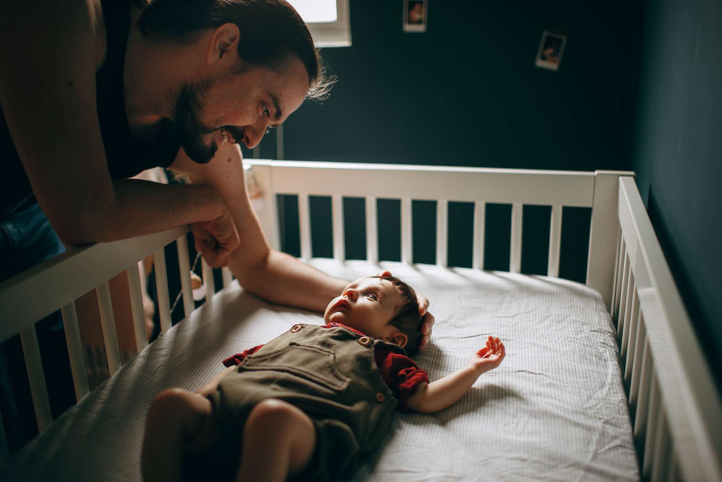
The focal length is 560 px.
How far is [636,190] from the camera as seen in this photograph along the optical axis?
1343mm

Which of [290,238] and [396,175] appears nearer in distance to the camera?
[396,175]

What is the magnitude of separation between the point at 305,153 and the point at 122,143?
1.36 metres

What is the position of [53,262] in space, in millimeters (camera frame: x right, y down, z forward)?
(-536, 37, 978)

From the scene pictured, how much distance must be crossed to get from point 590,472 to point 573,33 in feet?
5.15

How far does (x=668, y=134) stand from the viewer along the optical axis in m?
1.24

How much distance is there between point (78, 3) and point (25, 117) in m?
0.20

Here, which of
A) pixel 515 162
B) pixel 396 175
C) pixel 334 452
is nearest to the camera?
pixel 334 452

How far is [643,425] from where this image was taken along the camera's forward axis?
1017 millimetres

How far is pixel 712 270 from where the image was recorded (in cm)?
85

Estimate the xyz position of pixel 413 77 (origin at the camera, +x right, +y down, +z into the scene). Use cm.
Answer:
(20, -63, 217)

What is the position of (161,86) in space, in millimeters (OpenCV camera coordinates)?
(-376, -291, 1055)

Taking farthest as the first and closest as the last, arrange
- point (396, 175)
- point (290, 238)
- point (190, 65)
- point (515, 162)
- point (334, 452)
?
point (290, 238), point (515, 162), point (396, 175), point (190, 65), point (334, 452)

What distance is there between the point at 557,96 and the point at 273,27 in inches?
51.4

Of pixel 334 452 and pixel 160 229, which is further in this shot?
pixel 160 229

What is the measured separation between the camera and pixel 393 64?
218 cm

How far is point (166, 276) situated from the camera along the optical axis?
4.54 feet

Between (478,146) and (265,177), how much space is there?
0.85 metres

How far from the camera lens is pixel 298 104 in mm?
1167

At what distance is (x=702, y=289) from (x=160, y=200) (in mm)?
1001

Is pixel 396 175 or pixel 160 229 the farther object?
pixel 396 175

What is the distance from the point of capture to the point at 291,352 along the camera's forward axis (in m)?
1.00

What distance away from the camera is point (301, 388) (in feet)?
3.00
